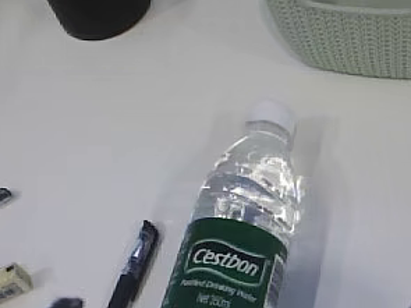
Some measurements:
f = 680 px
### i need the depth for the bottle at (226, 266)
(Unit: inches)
roughly 13.7 inches

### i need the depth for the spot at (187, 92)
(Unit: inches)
roughly 19.7 inches

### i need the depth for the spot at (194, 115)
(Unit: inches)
roughly 19.2 inches

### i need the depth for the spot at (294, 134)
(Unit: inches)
roughly 17.1 inches

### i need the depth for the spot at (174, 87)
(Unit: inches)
roughly 20.0 inches

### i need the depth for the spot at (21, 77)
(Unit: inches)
roughly 21.8 inches

